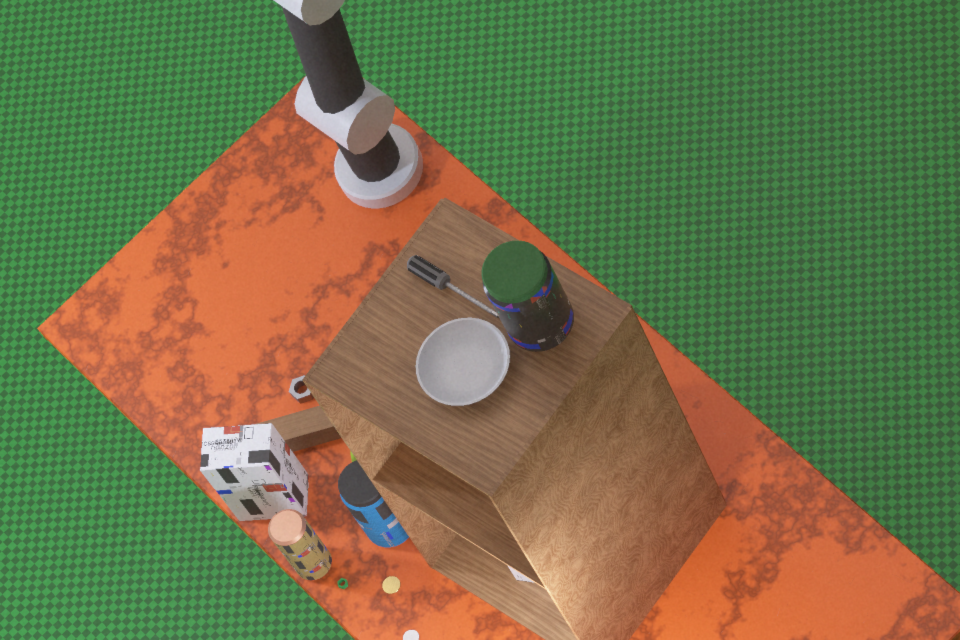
Prompt: Measured side to side, is the jar near (527, 296) larger than 0.1m?
Response: no

Prompt: Please work out how wide the bowl is. Measure in meters.
Response: ~0.11m

Prompt: Which is the far one, the jar near (527, 296) or the box near (253, 471)?
Response: the box

Prompt: What depth would a depth sensor at the camera report for the bowl in meters?
Response: ~4.52m

